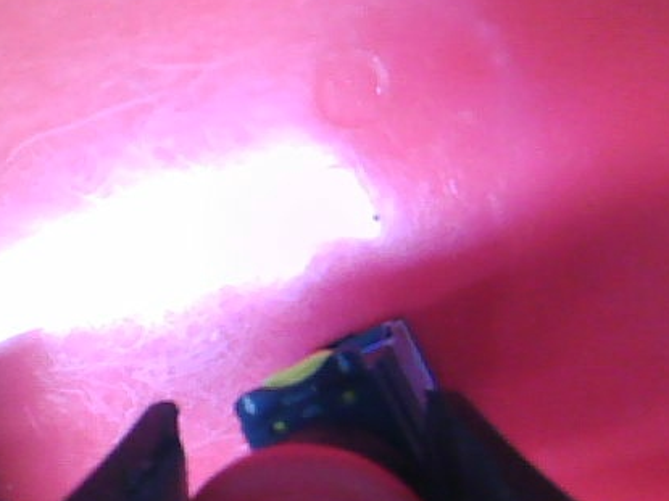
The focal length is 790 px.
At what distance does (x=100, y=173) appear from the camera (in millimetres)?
174

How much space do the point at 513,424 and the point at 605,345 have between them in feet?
0.08

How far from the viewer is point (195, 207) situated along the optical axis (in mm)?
173

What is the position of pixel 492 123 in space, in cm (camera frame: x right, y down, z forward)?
(3.2, -2.6, 16.4)

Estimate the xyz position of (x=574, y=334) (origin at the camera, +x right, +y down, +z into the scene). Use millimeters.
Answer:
(49, 17, 167)

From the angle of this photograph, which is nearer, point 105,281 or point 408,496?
point 408,496

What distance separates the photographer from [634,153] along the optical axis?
0.16 meters

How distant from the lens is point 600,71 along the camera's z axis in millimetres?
160

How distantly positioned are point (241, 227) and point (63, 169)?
0.04 metres

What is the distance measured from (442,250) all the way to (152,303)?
0.214 feet

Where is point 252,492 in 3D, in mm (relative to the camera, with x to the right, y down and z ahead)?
(-10, 29, 97)

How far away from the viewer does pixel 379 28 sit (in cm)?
16.4

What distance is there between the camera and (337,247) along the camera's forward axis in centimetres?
17.0

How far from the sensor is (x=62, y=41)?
0.17 m

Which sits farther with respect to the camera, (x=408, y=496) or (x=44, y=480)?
(x=44, y=480)

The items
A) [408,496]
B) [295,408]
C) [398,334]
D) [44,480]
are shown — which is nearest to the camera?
[408,496]

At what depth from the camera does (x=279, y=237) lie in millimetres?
172

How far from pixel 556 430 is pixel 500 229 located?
1.73 inches

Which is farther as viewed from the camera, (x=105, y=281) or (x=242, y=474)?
(x=105, y=281)

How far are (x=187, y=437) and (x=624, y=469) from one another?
0.308 feet

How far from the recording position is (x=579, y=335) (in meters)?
0.17

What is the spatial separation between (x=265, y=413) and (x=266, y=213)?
5.2 centimetres

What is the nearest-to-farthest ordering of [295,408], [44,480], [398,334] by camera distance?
[295,408], [398,334], [44,480]
